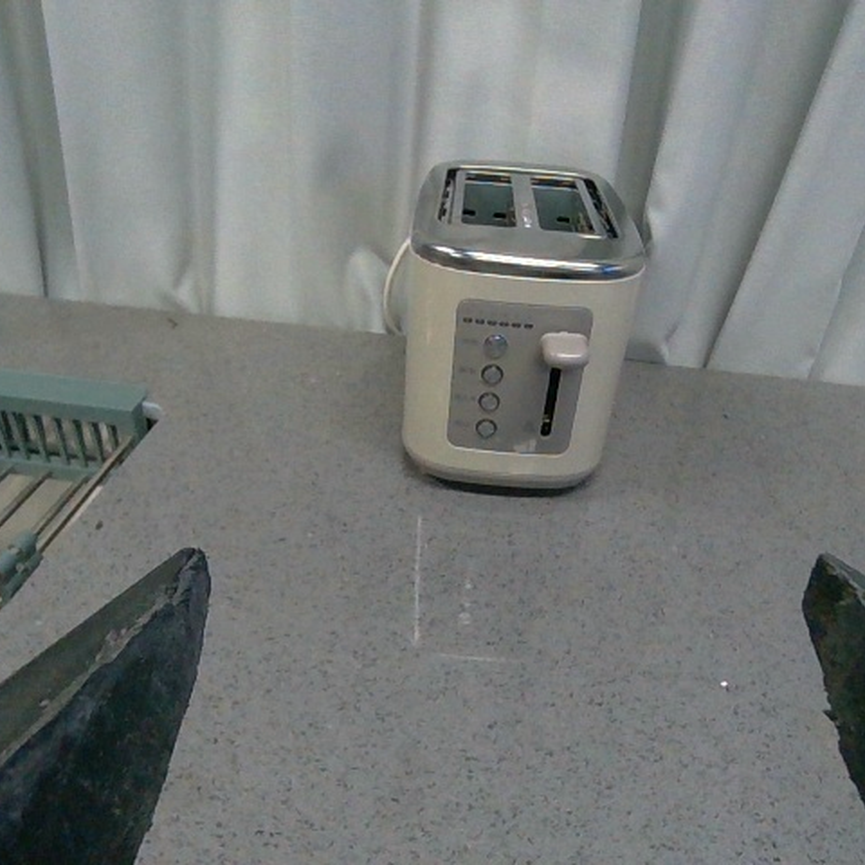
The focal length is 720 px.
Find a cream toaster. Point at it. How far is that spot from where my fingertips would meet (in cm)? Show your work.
Where the fingertips would meet: pixel (496, 594), depth ≈ 10.2 cm
Cream toaster: pixel (525, 256), depth ≈ 43.0 cm
Forward = object depth − fingertip depth = 43.0 − 10.2 = 32.8 cm
Right of the fingertips ≈ 4.6 cm
Down from the fingertips ≈ -13.3 cm
Distance = √(forward² + right² + down²) = √(32.8² + 4.6² + (-13.3)²) = 35.7 cm
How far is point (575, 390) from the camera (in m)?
0.469
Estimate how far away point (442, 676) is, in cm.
39.2
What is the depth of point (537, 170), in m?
0.591
